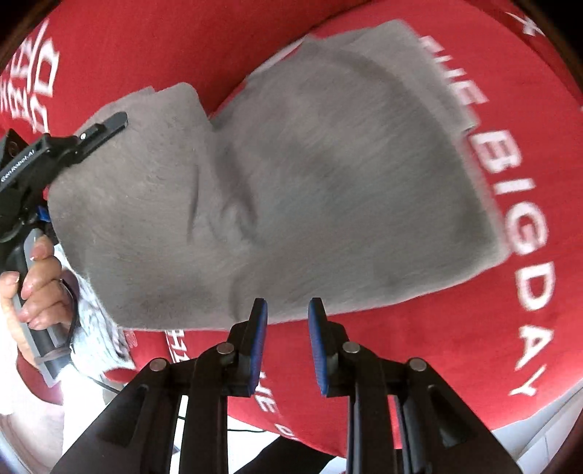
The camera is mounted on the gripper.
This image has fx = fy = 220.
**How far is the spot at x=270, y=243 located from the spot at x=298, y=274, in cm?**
3.7 cm

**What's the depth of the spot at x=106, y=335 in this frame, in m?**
0.578 m

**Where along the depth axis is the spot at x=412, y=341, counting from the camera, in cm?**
12.0 cm

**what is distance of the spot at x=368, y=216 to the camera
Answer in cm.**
13.9 cm

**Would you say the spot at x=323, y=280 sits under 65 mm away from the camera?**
no

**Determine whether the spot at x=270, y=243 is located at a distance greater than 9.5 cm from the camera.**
yes

